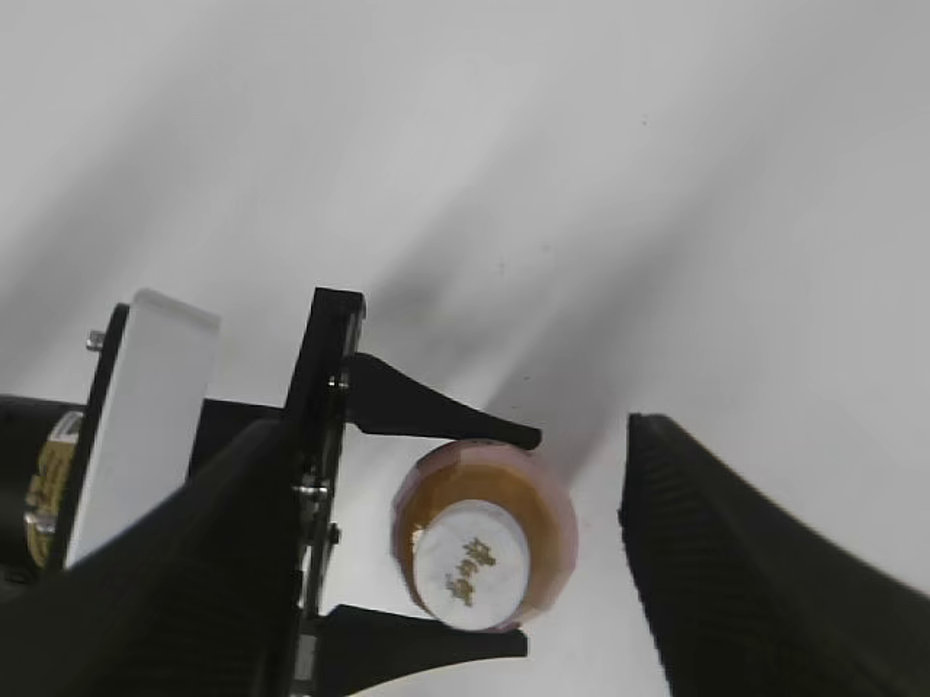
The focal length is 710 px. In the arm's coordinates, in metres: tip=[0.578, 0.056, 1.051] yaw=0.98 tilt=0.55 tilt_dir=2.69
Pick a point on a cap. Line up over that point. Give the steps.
Cap: at (471, 561)
Where the gripper would land: (485, 437)
Error right in the picture: about -0.002 m
Error up in the picture: about -0.028 m
Picture right, in the arm's axes = (cos(yaw), sin(yaw)) = (cos(0.98), sin(0.98)) = (0.557, 0.830)
Picture up, in the arm's axes = (-sin(yaw), cos(yaw)) = (-0.830, 0.557)
Move = error right * picture right + error up * picture up = -0.002 * (0.557, 0.830) + (-0.028) * (-0.830, 0.557) = (0.022, -0.017) m
New position = tip + move = (0.578, 0.056) + (0.022, -0.017) = (0.600, 0.039) m
Length of the move = sqrt(0.022^2 + (-0.017)^2) = 0.028 m
Lined up already (within 0.02 m)? 0.028 >= 0.02, so no
